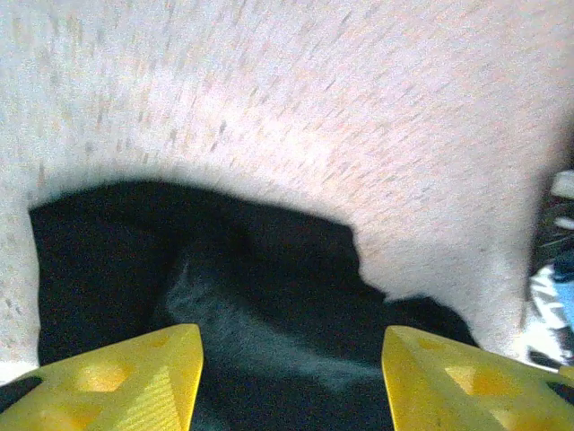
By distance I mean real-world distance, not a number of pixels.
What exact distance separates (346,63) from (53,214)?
0.598 ft

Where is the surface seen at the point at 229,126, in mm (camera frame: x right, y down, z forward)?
(-32, -49, 192)

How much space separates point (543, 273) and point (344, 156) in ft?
0.888

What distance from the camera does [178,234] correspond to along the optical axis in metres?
0.184

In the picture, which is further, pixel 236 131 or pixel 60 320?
pixel 236 131

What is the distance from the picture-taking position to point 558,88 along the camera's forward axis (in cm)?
32.9

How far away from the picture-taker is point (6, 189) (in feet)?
0.500

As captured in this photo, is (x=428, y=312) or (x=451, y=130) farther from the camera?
(x=428, y=312)

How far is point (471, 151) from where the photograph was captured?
29.1cm

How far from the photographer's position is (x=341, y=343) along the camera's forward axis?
0.638 ft

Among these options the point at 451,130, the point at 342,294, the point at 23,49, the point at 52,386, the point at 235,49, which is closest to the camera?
the point at 52,386

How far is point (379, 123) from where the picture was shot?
9.43 inches

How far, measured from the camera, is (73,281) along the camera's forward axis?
16.1 centimetres

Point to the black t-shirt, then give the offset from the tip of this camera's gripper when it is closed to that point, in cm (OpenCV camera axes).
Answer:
(224, 260), offset (-3.3, -1.1, 8.7)

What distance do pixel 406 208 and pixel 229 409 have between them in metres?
0.185

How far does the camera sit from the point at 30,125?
151mm

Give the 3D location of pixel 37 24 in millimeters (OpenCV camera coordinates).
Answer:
(-105, -80, 145)

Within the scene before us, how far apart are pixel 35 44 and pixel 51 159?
0.048m
